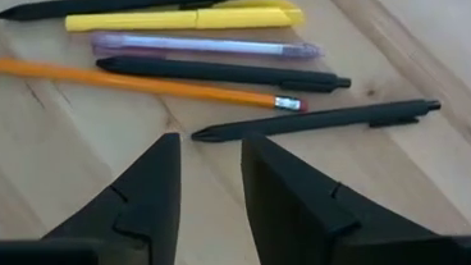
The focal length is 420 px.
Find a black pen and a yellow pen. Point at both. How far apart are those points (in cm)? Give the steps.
Black pen: at (394, 113), depth ≈ 23.9 cm
Yellow pen: at (252, 13), depth ≈ 24.4 cm
Offset across the image ≈ 10.0 cm
Depth offset = 24.4 - 23.9 = 0.5 cm
Straight-line distance = sqrt(offset across the image^2 + depth offset^2) = sqrt(10.0^2 + 0.5^2) = 10.0 cm
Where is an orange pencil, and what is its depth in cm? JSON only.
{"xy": [5, 65], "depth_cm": 23.3}
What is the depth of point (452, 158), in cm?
24.0
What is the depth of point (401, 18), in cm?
25.7
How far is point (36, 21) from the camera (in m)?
0.243
